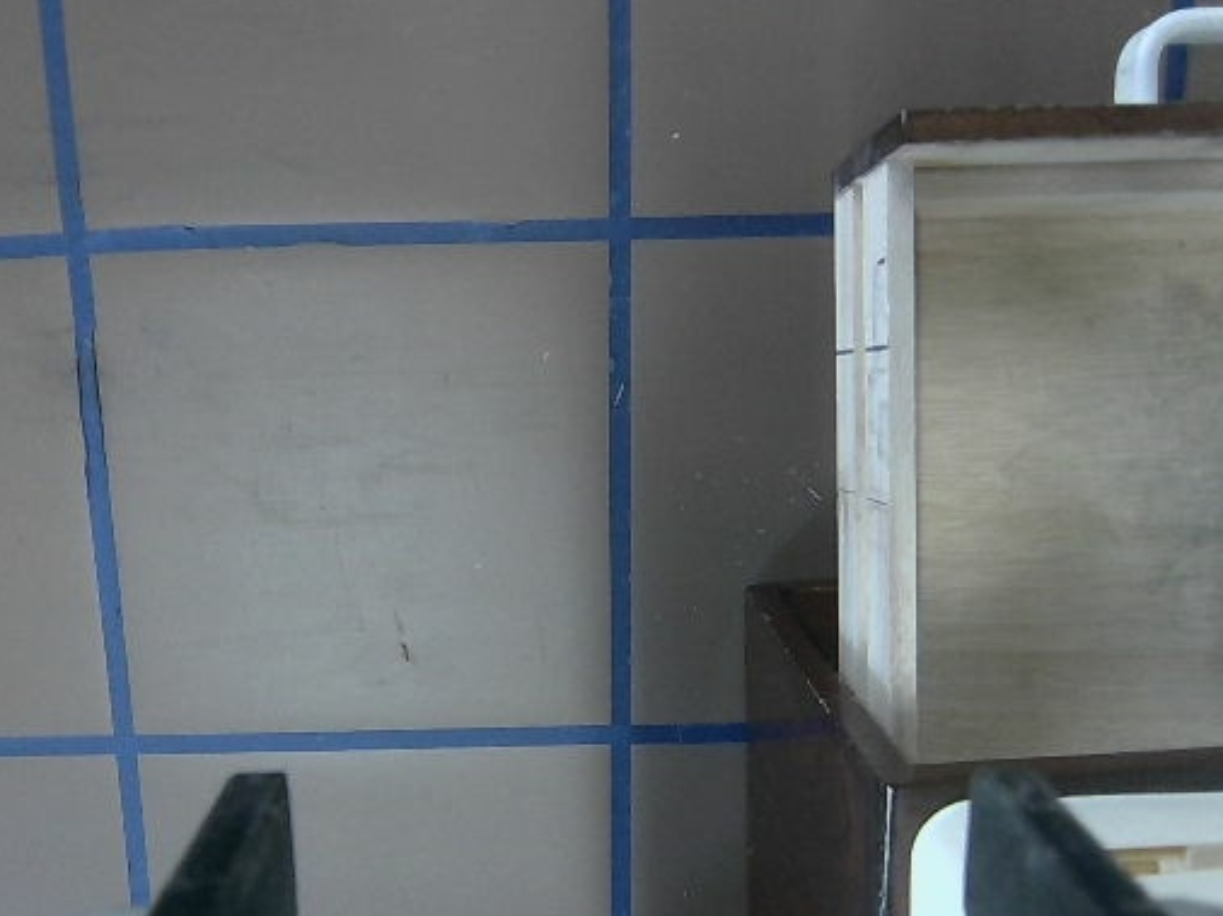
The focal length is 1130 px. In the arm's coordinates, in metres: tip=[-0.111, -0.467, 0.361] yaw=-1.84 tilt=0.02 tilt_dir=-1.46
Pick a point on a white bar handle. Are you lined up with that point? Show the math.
White bar handle: pixel (1202, 25)
Spot straight below the gripper: (575, 437)
Error right in the image ≈ 0.192 m
Error up in the image ≈ 0.144 m
Image right, in the arm's axes = (cos(yaw), sin(yaw)) = (cos(-1.84), sin(-1.84)) = (-0.266, -0.964)
Image up, in the arm's axes = (-sin(yaw), cos(yaw)) = (0.964, -0.266)
Move = error right × image right + error up × image up = 0.192 × (-0.266, -0.964) + 0.144 × (0.964, -0.266) = (0.088, -0.223) m
Target = tip + move = (-0.111, -0.467) + (0.088, -0.223) = (-0.023, -0.690) m
Distance to move = √(0.088² + (-0.223)²) = 0.240 m
Lined up (within 0.02 m)? 0.240 ≥ 0.02, so no
